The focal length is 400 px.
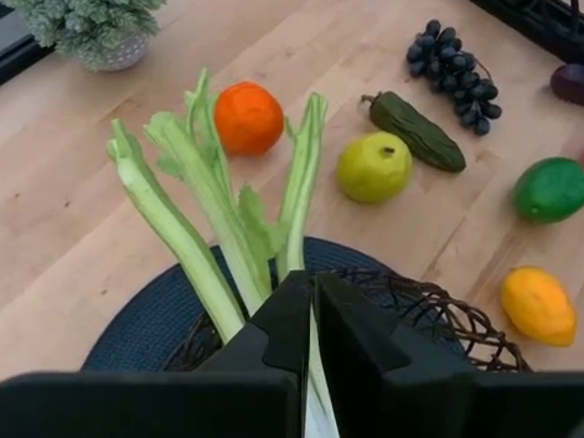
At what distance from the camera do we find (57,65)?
45.5 centimetres

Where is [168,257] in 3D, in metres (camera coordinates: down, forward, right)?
(0.038, 0.392, -0.123)

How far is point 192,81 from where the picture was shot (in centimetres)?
47.4

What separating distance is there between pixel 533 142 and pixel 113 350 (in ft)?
1.743

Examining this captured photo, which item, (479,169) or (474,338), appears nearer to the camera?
(474,338)

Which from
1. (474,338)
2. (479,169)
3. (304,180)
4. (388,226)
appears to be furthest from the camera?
(479,169)

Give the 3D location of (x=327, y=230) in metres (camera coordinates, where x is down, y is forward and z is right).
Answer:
(0.012, 0.427, 0.037)

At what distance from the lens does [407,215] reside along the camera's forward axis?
1.466ft

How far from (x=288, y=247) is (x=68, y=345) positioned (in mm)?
237

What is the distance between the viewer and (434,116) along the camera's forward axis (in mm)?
504

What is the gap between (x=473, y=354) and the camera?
0.397 metres

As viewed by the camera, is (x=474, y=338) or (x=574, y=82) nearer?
(x=474, y=338)

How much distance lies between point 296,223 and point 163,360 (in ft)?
0.632

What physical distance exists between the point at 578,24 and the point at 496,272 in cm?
39.2

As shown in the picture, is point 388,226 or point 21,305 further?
point 388,226

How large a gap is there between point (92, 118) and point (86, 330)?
23.1 cm

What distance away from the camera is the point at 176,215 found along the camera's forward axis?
0.241m

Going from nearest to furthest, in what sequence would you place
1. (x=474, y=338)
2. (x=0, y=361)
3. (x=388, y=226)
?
(x=474, y=338), (x=0, y=361), (x=388, y=226)

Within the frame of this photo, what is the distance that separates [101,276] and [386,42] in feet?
1.483

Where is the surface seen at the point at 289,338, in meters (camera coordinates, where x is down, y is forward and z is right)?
(0.020, 0.068, 0.000)

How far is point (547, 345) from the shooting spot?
16.23 inches

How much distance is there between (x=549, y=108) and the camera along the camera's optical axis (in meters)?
0.535

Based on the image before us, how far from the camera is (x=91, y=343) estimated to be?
0.352m
